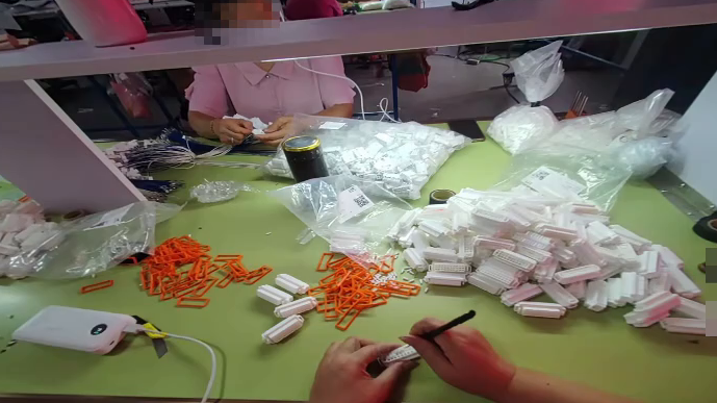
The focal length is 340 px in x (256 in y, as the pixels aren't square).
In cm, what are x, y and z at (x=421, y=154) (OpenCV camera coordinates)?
(12.8, -11.9, 71.2)

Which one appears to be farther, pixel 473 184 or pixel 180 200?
pixel 180 200

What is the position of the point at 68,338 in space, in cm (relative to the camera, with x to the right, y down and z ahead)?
(-38.0, 23.7, 41.9)

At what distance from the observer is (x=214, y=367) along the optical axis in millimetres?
369

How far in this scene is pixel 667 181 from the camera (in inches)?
25.37

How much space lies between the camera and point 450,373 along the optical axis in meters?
0.291

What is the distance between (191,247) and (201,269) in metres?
0.072

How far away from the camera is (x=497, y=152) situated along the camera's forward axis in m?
0.807

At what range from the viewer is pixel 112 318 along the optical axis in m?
0.445

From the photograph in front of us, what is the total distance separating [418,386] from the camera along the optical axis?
32.8 cm

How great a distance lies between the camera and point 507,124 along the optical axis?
0.832 metres

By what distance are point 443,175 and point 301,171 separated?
0.966ft

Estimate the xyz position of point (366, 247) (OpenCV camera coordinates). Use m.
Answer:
(0.013, 0.096, 0.519)

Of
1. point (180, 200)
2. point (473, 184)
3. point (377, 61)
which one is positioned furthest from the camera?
point (377, 61)

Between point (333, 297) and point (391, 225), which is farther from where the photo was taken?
point (391, 225)

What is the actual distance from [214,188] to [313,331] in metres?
0.474

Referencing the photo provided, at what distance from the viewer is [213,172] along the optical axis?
87.6 cm

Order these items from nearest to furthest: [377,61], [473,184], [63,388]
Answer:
[63,388], [473,184], [377,61]

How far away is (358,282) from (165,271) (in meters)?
0.324

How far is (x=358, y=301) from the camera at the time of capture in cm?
44.5

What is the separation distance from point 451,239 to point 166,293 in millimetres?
453

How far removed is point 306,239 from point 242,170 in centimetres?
39.1
